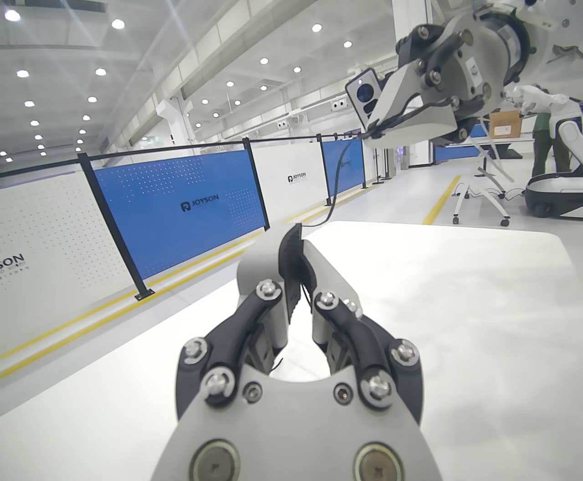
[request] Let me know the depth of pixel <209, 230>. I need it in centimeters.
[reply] 223
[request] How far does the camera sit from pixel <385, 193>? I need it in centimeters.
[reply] 355
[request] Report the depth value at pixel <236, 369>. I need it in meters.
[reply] 0.07
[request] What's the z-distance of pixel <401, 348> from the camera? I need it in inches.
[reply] 3
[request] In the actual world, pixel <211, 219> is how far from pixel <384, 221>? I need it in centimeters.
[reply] 184
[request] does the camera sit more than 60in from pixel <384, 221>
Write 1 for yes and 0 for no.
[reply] 1
